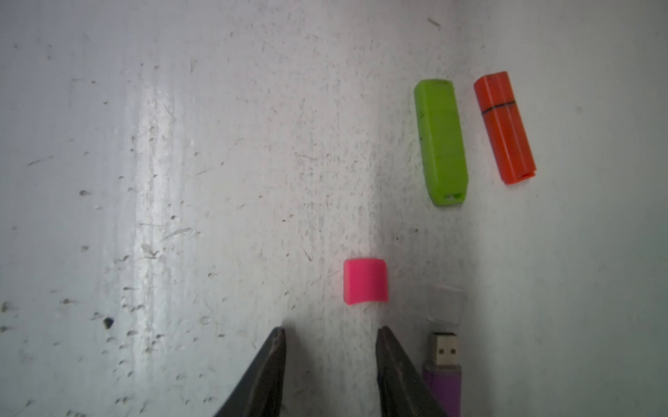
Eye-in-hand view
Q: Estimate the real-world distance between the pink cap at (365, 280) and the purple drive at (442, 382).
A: Around 56 millimetres.
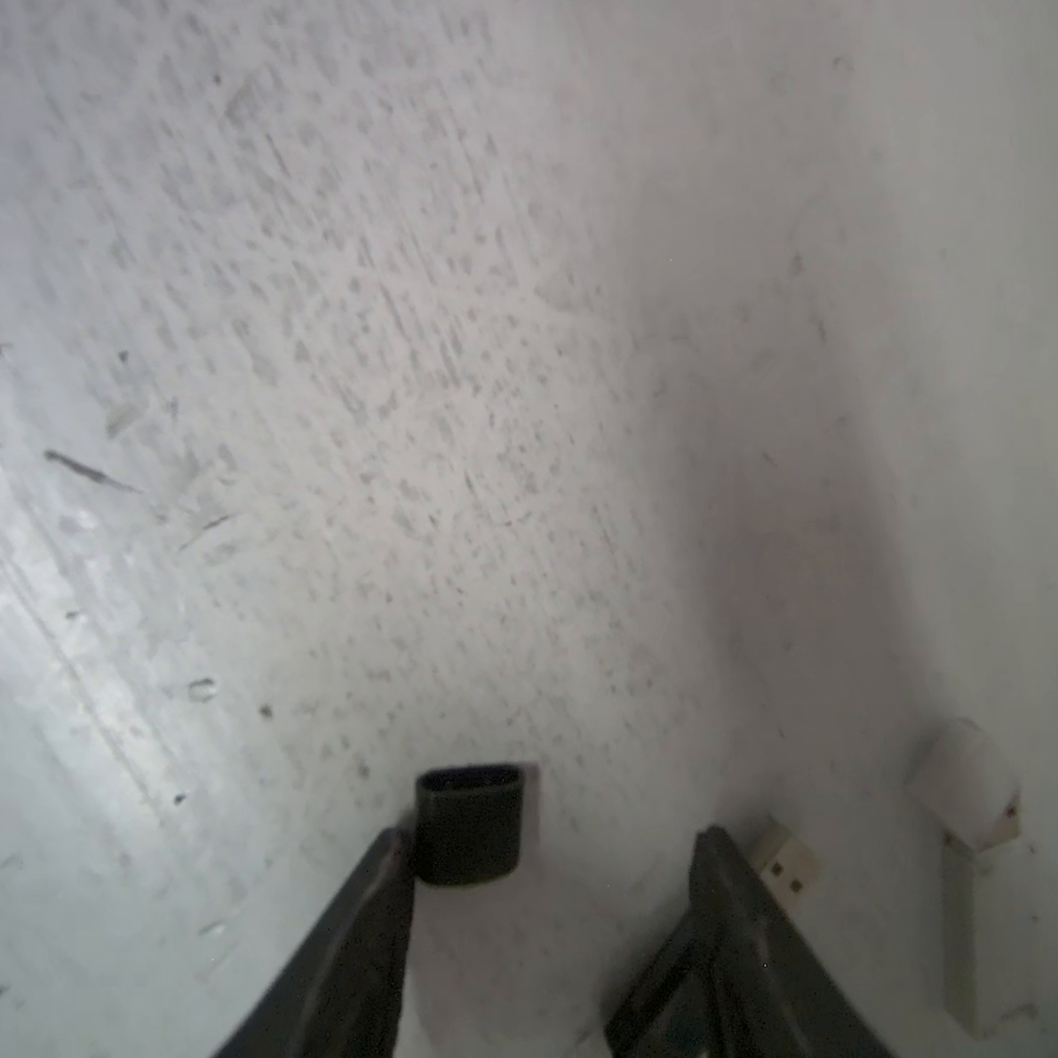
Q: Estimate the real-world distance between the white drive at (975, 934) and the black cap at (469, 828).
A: Around 115 millimetres.
